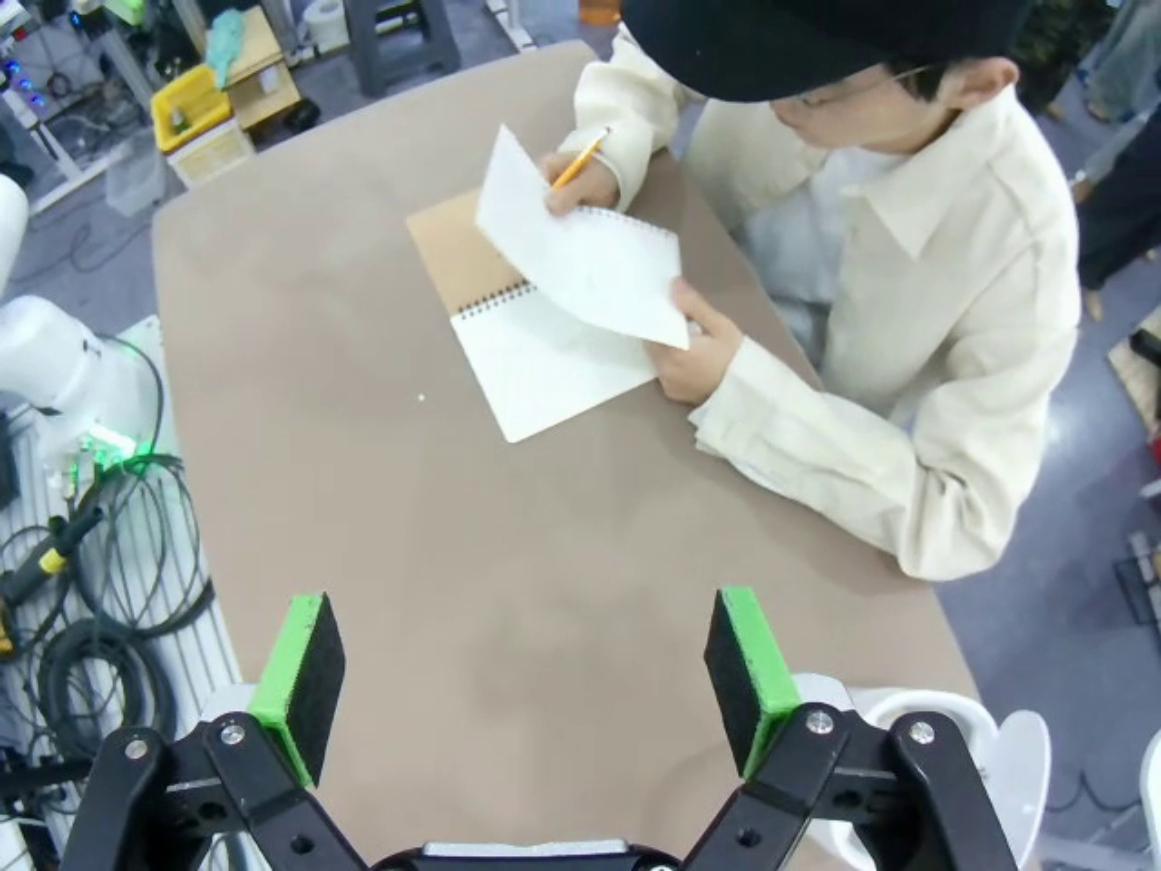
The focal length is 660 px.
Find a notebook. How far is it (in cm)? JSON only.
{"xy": [537, 352], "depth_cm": 60.1}
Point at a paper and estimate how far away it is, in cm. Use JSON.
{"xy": [603, 264], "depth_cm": 54.7}
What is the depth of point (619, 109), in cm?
61.7
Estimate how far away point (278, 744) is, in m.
0.093
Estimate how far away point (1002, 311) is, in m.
0.417
